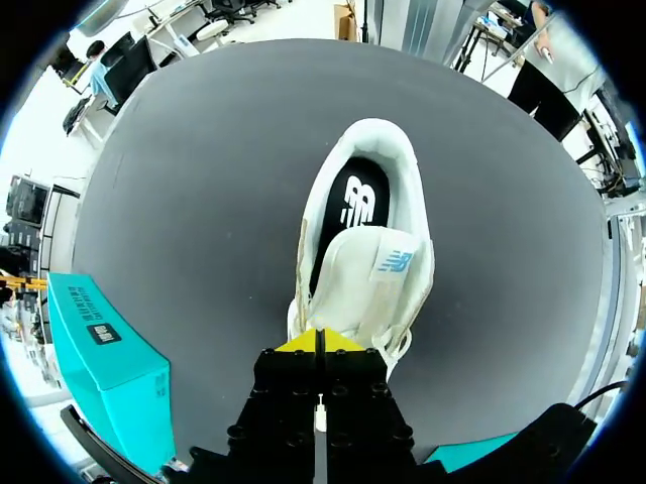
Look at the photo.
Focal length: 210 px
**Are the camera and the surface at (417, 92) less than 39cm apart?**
yes

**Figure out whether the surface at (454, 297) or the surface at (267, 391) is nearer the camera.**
the surface at (267, 391)

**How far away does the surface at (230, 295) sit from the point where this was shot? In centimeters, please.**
23.3cm

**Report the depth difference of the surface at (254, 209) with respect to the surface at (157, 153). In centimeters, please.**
-3.8cm

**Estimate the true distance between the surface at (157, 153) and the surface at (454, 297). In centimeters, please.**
52.0cm

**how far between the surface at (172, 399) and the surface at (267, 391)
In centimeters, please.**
35.0cm

